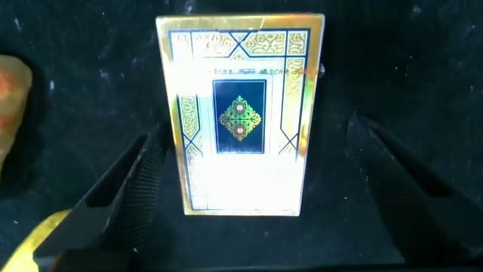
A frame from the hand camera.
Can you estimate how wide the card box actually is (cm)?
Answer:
~5.9 cm
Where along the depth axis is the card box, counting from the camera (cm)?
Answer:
~10.5 cm
